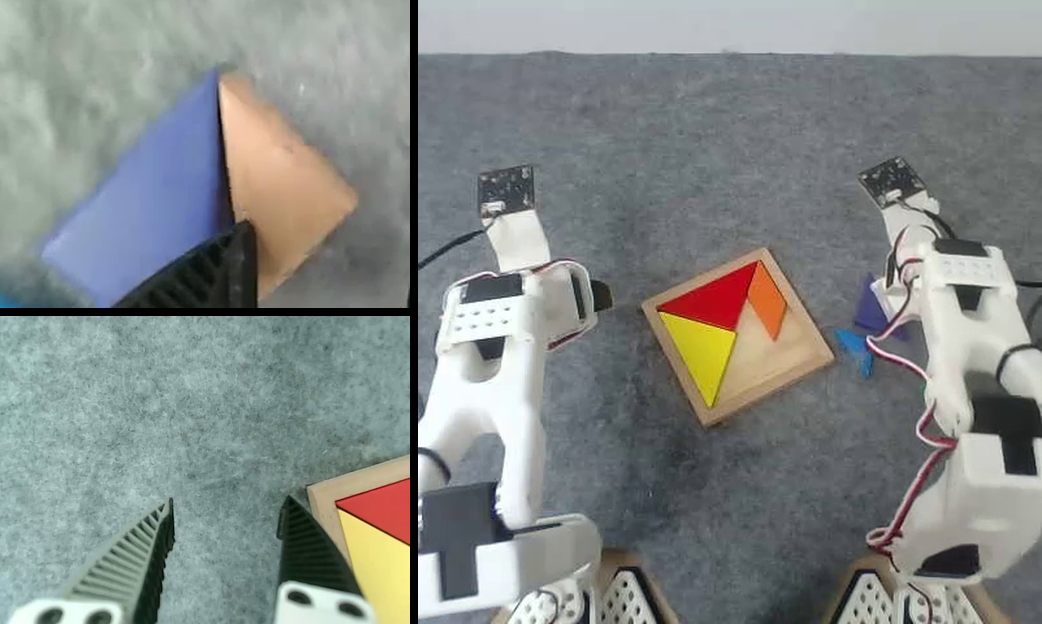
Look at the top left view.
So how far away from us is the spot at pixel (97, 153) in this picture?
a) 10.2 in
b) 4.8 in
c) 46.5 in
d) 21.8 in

b

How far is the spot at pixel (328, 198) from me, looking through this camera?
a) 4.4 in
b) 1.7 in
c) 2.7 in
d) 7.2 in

a

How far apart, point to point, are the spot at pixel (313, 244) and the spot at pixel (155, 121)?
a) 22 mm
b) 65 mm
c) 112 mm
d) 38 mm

d

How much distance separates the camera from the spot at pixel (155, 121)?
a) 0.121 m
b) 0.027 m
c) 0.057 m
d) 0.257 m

a

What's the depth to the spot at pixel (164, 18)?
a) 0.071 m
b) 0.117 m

b

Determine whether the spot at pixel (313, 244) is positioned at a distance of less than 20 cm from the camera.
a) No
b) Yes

b

